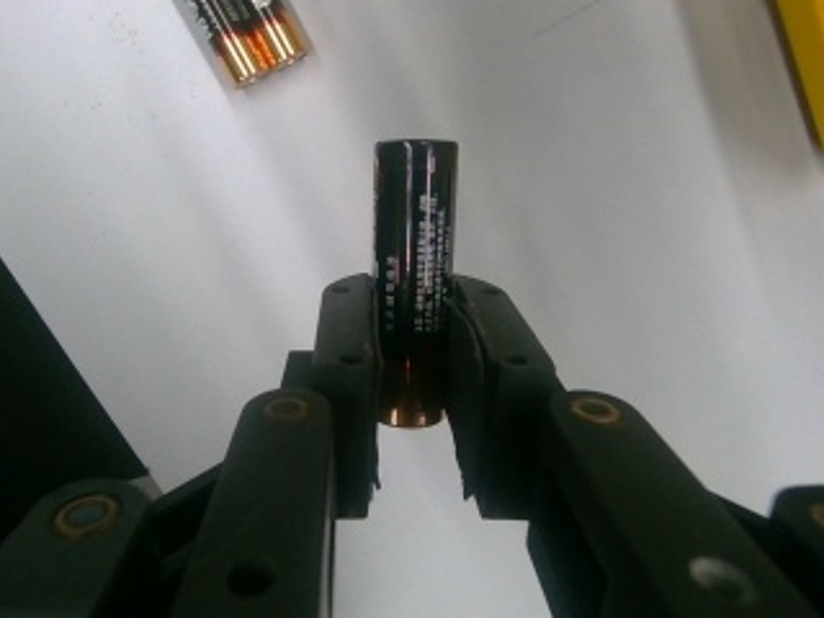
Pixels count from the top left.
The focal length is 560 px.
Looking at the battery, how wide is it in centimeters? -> My estimate is 1.3 cm.
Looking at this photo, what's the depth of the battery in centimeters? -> Approximately 9.9 cm.
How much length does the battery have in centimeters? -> Approximately 5.2 cm.
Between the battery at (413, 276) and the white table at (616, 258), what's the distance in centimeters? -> Around 14.8 cm.
